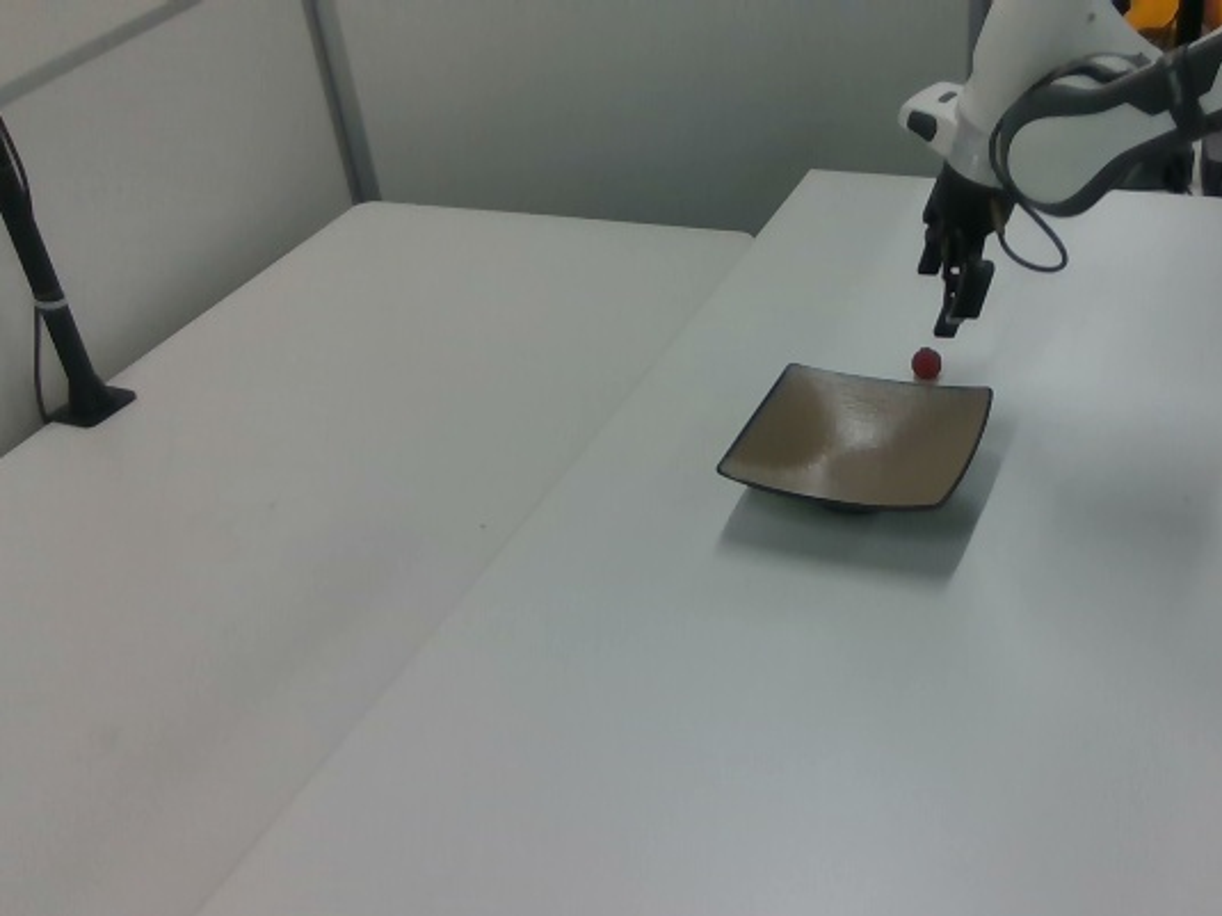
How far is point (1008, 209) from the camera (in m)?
1.267
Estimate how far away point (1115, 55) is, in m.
1.117
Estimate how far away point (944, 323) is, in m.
1.343
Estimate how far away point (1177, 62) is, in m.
1.001
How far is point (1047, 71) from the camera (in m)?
1.142
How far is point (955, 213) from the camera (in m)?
1.269
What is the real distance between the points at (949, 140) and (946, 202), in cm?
6.1
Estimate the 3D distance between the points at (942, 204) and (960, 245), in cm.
4.3
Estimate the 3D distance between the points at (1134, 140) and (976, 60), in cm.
19.5
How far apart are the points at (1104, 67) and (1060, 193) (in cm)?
11.3
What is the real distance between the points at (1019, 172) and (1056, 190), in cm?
3.3
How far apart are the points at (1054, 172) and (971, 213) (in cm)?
18.7
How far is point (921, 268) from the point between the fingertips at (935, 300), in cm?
4.4
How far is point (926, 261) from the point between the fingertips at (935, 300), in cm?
4.5
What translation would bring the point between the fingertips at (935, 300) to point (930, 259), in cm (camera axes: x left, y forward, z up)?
0.3, 1.4, 4.4
